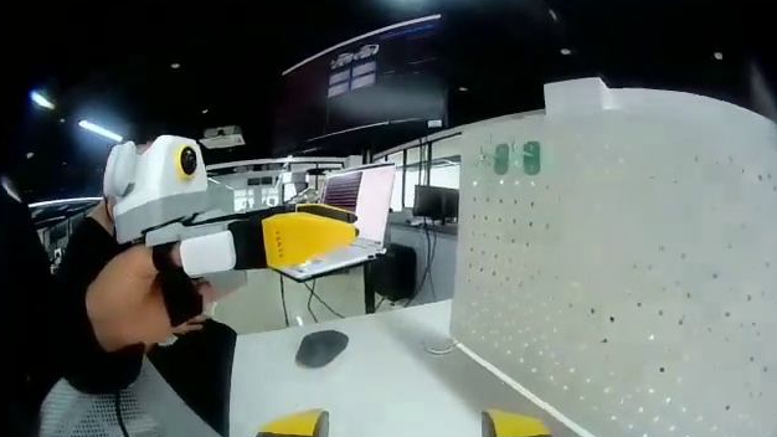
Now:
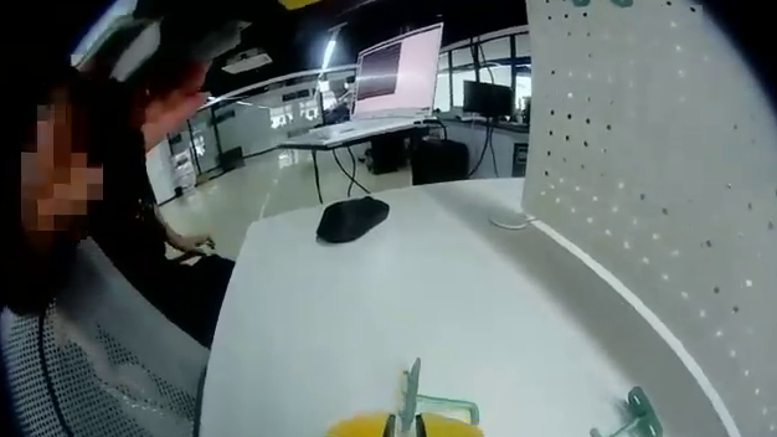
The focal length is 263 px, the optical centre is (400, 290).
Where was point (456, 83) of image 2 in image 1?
[408, 183]
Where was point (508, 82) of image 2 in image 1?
[456, 181]
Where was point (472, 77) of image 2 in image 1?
[423, 179]
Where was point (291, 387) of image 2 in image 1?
out of view
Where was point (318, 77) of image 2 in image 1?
[282, 167]
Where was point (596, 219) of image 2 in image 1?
[500, 344]
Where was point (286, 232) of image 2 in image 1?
[269, 351]
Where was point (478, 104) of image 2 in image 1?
[427, 209]
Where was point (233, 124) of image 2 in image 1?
hidden
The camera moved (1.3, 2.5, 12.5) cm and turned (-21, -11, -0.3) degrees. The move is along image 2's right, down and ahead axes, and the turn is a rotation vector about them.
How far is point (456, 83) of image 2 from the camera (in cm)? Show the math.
Same point in image 1: (408, 183)
Lens distortion: too large to triangulate
Estimated depth ~ 356.8 cm
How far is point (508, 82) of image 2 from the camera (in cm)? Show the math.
Same point in image 1: (456, 181)
Lens distortion: too large to triangulate
Estimated depth ~ 307.0 cm
